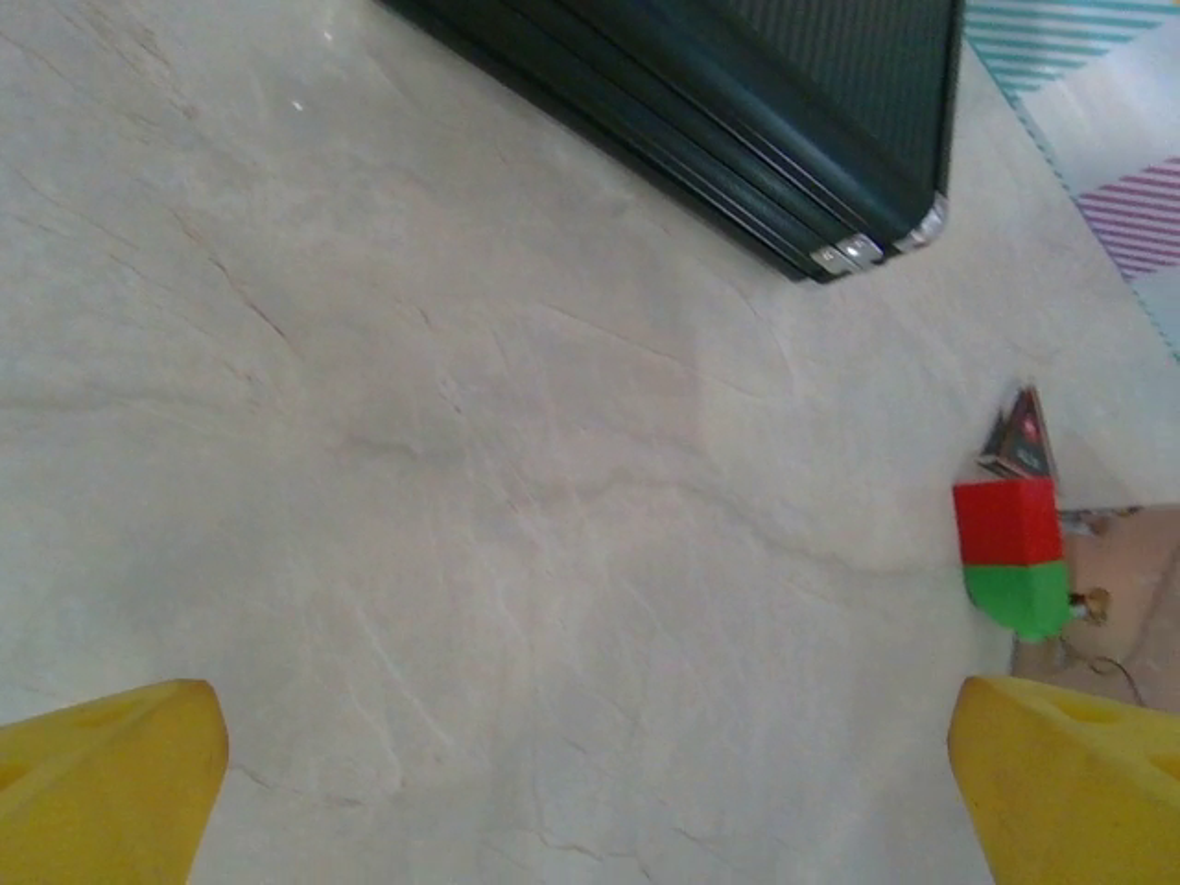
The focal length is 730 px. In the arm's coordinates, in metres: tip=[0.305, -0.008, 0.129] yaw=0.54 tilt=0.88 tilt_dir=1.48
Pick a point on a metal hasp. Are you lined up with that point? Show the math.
Metal hasp: at (854, 253)
Where the gripper would land, going straight down: (328, 663)
Offset right in the picture ≈ 0.158 m
Offset up in the picture ≈ 0.134 m
Picture right, in the arm's axes = (cos(yaw), sin(yaw)) = (cos(0.54), sin(0.54)) = (0.858, 0.514)
Picture up, in the arm's axes = (-sin(yaw), cos(yaw)) = (-0.514, 0.858)
Move = offset right × picture right + offset up × picture up = 0.158 × (0.858, 0.514) + 0.134 × (-0.514, 0.858) = (0.067, 0.196) m
Goal = tip + move = (0.305, -0.008) + (0.067, 0.196) = (0.372, 0.188) m
Distance to move = √(0.067² + 0.196²) = 0.207 m
Lined up (within 0.02 m)? 0.207 ≥ 0.02, so no
